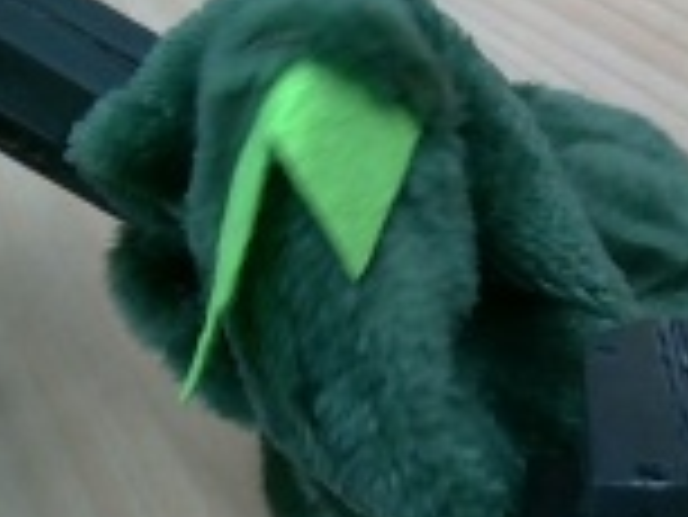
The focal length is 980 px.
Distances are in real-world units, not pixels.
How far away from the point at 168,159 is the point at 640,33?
0.189 metres

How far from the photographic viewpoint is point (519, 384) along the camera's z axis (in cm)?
10.4

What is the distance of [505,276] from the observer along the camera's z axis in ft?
0.368

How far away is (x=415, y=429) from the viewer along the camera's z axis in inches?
3.66

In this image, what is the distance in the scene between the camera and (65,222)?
0.334 meters

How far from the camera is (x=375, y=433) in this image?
0.095 metres

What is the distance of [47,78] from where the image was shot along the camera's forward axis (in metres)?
0.154

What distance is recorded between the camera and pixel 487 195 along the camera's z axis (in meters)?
0.109

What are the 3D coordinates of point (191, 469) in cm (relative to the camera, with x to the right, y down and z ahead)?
(-3.4, 5.0, 24.0)

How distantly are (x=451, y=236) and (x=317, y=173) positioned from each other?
0.047ft

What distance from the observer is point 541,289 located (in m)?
0.109

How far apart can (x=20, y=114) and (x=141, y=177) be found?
3.2 centimetres

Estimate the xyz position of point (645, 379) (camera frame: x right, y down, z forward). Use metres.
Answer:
(0.028, 0.011, 0.087)

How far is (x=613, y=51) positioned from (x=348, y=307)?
0.210m

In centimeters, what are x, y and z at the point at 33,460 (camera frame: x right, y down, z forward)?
(-7.5, 5.1, 26.6)

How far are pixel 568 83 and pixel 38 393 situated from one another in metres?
0.167

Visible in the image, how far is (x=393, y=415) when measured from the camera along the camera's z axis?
0.094m
